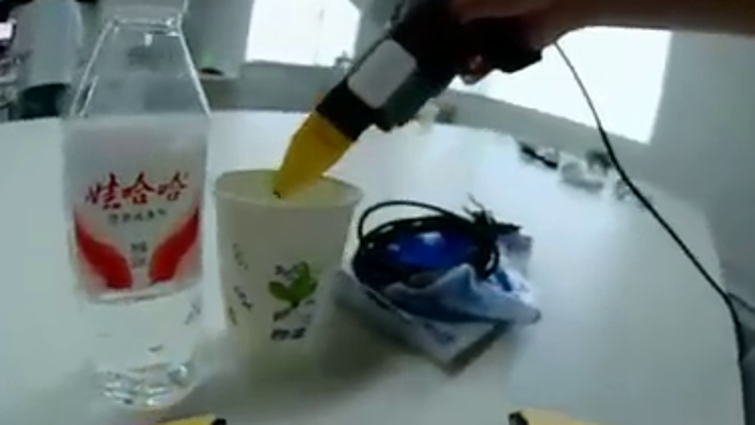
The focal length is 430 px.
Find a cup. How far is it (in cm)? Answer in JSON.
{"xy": [285, 257], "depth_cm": 17.8}
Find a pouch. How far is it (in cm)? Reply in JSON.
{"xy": [443, 301], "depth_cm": 25.1}
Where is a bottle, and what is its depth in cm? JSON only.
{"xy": [137, 191], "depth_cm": 12.2}
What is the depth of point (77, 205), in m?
0.12
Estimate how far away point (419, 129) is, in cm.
138.4
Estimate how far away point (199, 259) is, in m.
0.16
